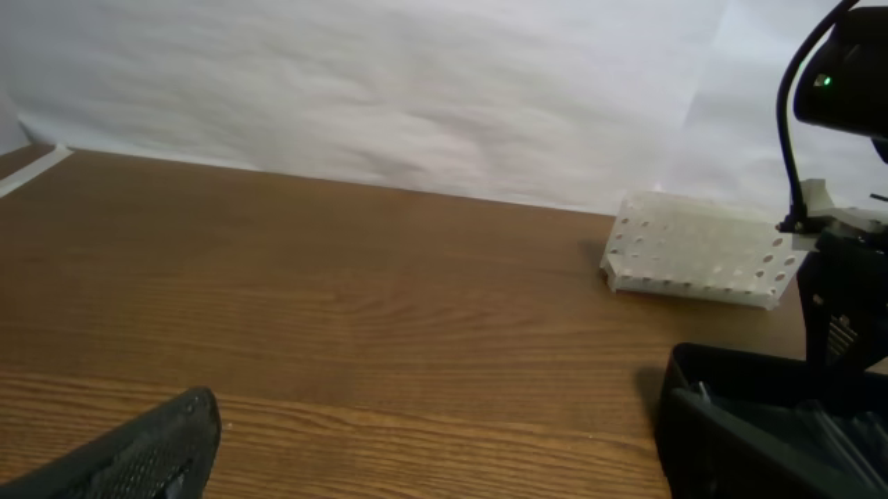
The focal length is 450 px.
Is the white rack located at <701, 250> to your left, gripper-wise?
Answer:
no
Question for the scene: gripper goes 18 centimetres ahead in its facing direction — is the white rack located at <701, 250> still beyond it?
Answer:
yes
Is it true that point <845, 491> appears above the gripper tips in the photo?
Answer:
no
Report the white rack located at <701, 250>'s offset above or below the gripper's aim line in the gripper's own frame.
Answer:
down by 12.7 centimetres
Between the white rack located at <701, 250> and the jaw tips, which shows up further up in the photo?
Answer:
the white rack located at <701, 250>
